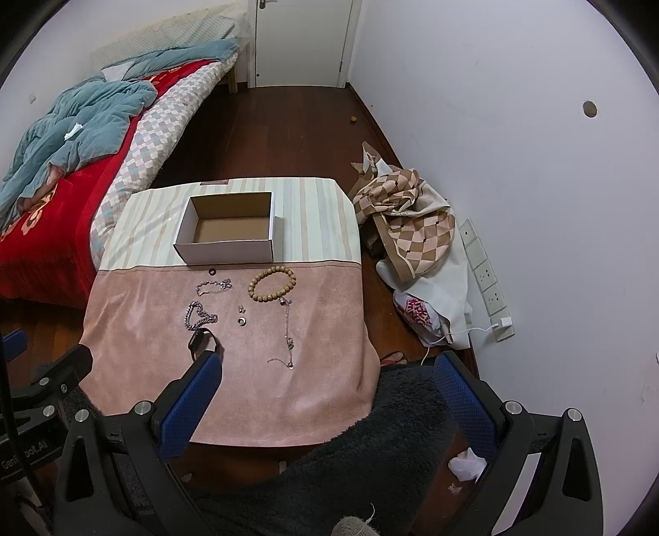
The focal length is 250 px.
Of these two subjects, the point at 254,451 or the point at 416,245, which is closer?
the point at 254,451

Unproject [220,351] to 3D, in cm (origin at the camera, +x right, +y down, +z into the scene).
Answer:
(-17.4, 11.5, 37.4)

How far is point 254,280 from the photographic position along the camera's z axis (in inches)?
17.25

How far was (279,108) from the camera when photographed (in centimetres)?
158.5

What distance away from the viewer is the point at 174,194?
0.517 metres

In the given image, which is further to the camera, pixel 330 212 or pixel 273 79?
pixel 273 79

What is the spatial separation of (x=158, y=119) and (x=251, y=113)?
3.529 ft

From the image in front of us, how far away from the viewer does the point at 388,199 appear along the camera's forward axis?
845 mm

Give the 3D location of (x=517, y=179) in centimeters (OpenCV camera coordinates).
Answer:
(54.9, -29.3, 54.3)

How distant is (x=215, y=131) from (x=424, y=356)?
1761mm

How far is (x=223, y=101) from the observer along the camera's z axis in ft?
5.285

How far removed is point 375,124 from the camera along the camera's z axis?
148.8cm

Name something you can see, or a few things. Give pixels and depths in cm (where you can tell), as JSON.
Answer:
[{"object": "open cardboard box", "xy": [228, 234], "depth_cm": 47.9}, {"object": "low cloth-covered table", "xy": [255, 383], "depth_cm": 36.1}, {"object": "tan wooden bead bracelet", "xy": [271, 285]}]

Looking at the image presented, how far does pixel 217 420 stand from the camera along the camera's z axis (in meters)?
0.322

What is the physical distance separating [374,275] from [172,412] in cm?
95.1

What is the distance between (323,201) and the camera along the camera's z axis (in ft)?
1.791

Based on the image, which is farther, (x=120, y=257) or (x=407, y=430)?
(x=120, y=257)

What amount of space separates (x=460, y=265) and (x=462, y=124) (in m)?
0.535
